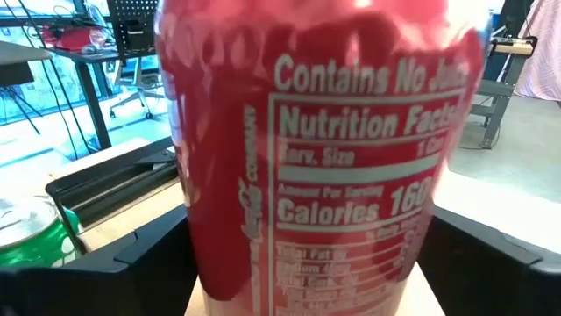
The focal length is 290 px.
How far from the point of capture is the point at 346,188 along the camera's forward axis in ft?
0.18

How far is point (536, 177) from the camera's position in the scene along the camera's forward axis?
1980 millimetres

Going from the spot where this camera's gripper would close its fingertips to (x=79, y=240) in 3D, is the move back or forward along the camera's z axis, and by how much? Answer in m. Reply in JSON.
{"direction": "forward", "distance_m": 0.036}

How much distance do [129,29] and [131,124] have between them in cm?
113.8

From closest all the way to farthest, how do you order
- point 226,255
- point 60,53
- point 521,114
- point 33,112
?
point 226,255
point 60,53
point 33,112
point 521,114

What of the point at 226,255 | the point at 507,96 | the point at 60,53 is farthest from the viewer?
the point at 507,96

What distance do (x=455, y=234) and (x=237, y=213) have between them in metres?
0.06

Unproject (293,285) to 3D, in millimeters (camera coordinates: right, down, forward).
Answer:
(2, 30, 66)

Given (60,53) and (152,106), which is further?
(152,106)

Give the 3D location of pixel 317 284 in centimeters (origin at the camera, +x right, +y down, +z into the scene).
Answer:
(0.7, 2.9, 6.6)

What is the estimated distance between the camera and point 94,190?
15.87 inches

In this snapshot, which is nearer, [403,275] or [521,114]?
[403,275]

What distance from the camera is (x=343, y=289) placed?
0.07 m

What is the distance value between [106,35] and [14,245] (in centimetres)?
216.4

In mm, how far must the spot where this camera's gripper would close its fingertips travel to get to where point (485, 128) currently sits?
3096

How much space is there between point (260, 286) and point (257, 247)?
0.01 meters

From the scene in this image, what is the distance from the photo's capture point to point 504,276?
0.207 feet

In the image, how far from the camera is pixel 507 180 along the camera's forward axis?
194.2 cm

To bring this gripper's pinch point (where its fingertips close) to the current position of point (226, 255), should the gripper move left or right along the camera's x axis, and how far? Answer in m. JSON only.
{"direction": "left", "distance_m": 0.025}

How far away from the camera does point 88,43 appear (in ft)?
6.06

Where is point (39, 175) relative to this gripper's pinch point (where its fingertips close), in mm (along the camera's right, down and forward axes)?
(-402, 10, 335)

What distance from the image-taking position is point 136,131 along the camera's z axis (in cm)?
250.3

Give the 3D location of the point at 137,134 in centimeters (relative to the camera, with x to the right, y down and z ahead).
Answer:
(-128.2, -19.8, 243.2)

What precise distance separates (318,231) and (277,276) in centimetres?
1.7

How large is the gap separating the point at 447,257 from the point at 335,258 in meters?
0.04

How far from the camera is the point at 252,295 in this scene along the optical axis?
2.78 inches

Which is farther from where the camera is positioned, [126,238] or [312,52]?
[126,238]
